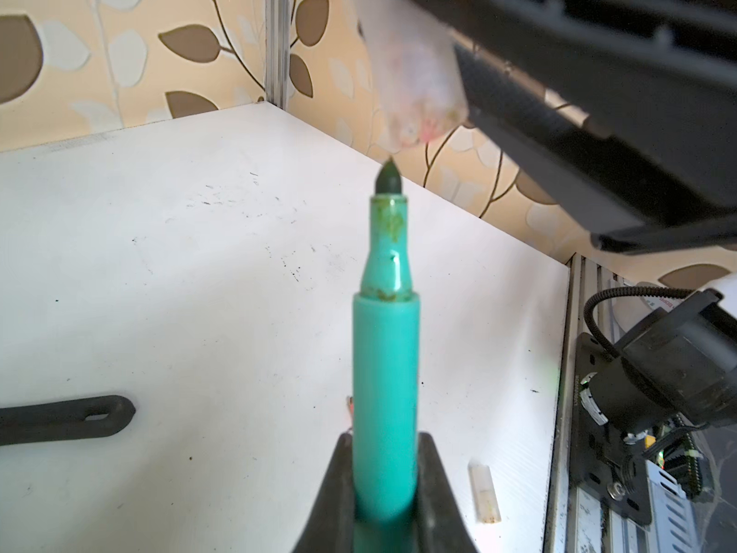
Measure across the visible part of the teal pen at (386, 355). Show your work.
True span ~ 1.3 cm
Opposite edges: (352, 355), (417, 355)
Apparent span = 417 - 352 = 65 px
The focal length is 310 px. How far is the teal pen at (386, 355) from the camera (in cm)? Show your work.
Depth = focal length * true span / apparent span = 310 * 1.3 / 65 = 6.2 cm
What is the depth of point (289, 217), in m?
0.431
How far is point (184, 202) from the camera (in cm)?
39.8
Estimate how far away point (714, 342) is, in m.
0.235
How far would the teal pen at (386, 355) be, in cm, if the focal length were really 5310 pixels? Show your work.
Depth = focal length * true span / apparent span = 5310 * 1.3 / 65 = 106.2 cm
